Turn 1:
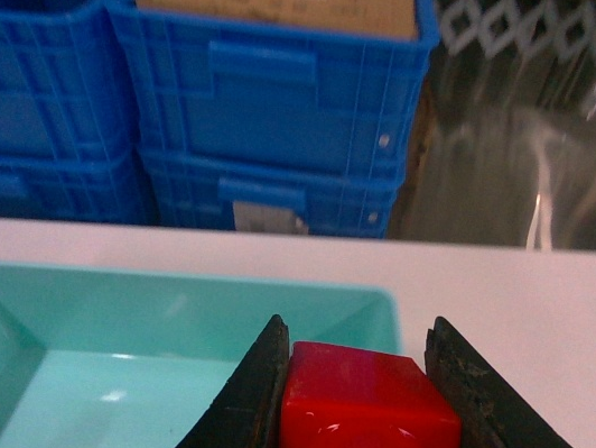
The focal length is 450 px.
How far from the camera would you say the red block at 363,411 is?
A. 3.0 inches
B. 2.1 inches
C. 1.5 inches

A

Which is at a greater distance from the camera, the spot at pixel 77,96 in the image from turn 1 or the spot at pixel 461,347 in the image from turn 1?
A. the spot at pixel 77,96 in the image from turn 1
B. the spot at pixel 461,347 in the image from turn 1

A

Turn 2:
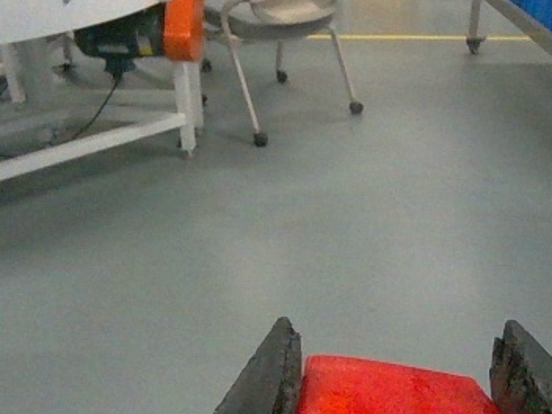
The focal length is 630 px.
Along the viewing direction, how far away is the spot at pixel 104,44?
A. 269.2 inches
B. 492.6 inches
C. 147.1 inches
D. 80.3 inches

D

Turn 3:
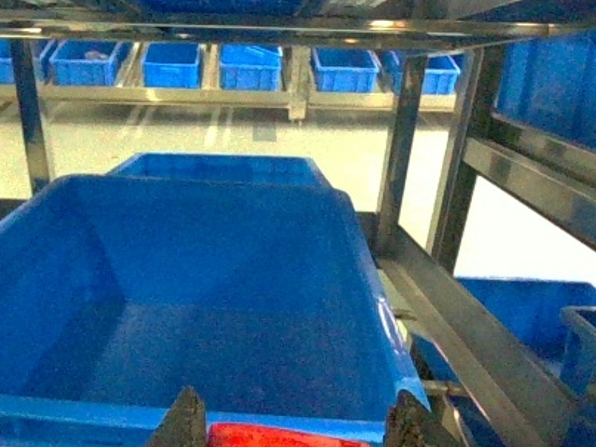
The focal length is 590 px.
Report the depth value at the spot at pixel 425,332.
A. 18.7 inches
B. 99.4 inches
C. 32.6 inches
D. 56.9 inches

C

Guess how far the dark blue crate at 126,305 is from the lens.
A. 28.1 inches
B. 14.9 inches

A

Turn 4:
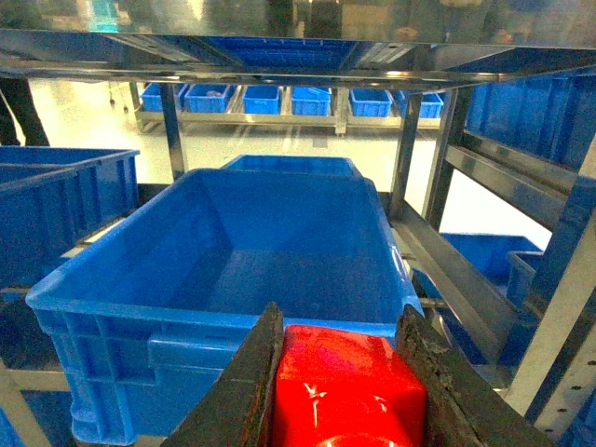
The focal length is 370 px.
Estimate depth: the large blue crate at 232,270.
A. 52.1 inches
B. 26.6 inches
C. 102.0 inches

B

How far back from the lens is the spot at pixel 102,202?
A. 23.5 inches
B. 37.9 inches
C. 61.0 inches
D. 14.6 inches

B

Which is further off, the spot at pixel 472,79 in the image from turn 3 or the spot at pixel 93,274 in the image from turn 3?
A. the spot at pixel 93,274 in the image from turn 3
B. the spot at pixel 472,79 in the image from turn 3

B

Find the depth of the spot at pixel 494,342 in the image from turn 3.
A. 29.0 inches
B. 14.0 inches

A

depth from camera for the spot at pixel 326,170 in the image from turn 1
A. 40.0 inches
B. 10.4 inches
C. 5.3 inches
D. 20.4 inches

D

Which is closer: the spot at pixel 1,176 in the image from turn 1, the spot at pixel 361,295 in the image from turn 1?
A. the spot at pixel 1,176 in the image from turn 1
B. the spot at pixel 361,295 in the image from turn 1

B

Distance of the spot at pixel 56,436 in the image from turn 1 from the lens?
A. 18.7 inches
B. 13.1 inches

B

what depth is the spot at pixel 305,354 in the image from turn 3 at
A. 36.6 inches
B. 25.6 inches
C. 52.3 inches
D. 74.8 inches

B

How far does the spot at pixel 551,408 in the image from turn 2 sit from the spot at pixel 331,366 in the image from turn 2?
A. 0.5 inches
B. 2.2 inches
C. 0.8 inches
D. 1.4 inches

D

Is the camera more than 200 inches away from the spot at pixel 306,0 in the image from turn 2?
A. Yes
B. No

B

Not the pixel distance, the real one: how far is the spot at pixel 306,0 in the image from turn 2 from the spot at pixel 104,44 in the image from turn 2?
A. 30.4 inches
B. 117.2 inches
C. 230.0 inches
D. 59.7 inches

A

